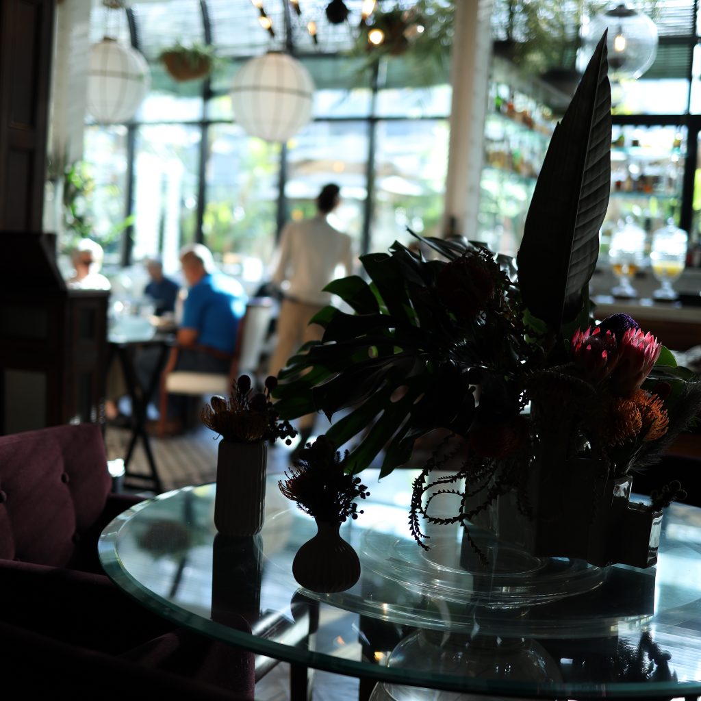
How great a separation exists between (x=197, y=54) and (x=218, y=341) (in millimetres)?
4593

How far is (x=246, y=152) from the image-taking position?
1011 cm

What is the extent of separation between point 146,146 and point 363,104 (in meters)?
2.98

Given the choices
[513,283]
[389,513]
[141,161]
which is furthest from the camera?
[141,161]

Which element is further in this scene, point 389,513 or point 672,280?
point 672,280

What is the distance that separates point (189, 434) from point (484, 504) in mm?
4938

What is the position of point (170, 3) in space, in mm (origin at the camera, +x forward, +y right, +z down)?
(10070, -2081, -4001)

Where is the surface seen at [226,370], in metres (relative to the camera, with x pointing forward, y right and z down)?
(5.53, -0.79, 0.12)

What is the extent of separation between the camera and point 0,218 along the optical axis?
402cm

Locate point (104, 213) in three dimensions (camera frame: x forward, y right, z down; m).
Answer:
(10.89, -3.07, -1.71)

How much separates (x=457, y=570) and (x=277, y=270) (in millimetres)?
4385

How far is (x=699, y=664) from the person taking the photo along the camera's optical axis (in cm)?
110

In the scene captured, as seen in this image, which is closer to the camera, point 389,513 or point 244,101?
point 389,513

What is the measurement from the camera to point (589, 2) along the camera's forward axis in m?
6.67

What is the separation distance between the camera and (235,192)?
33.2ft

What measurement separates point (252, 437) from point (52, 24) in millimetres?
3272

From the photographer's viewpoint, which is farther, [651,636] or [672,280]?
[672,280]

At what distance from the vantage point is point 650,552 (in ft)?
4.52

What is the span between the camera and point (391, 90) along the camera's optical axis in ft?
30.1

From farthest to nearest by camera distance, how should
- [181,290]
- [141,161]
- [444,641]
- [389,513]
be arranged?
[141,161], [181,290], [389,513], [444,641]

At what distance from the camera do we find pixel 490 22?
619 centimetres

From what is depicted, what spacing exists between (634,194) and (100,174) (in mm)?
7033

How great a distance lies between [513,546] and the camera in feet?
4.99
